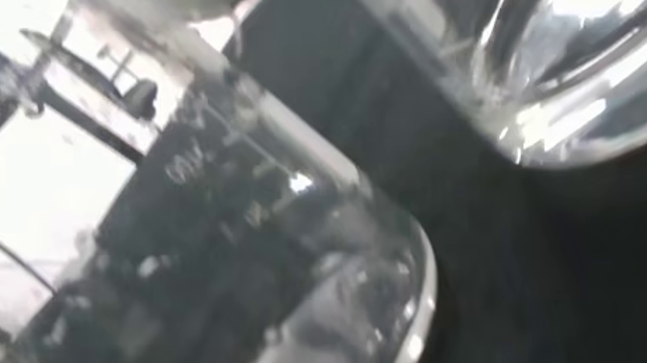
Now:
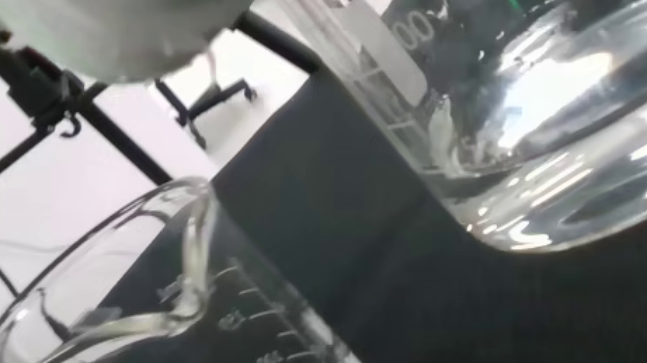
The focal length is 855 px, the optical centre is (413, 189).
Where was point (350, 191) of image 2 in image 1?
[321, 41]
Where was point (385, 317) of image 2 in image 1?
[365, 129]
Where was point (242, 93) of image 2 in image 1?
hidden
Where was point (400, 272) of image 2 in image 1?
[380, 81]
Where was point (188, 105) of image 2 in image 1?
hidden
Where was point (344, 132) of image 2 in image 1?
out of view
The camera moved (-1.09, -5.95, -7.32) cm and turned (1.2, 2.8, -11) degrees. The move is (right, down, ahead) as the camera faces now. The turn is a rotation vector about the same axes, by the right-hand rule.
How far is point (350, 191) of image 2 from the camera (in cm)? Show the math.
Match in image 1: (321, 41)
Lens distortion: small
Corrected for the turn = (321, 41) rotated by (-1.2, -2.8, 11) degrees = (308, 40)
Parallax in y = 40 - 191 = -151 px
Pixels from centre = 40 - 189 = -149 px
Depth = (focal length · move down - pixels from centre · move ahead) / parallax = (855 · (-5.95) - (-149) · (-7.32)) / (-151) = (-5087.25 - 1090.68) / (-151) = -6177.93 / (-151) = 40.9 cm
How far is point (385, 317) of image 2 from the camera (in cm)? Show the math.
Match in image 1: (365, 129)
Lens distortion: small
Corrected for the turn = (365, 129) rotated by (-1.2, -2.8, 11) degrees = (334, 135)
Parallax in y = 135 - 317 = -182 px
Pixels from centre = 135 - 189 = -54 px
Depth = (focal length · move down - pixels from centre · move ahead) / parallax = (855 · (-5.95) - (-54) · (-7.32)) / (-182) = (-5087.25 - 395.28) / (-182) = -5482.53 / (-182) = 30.1 cm
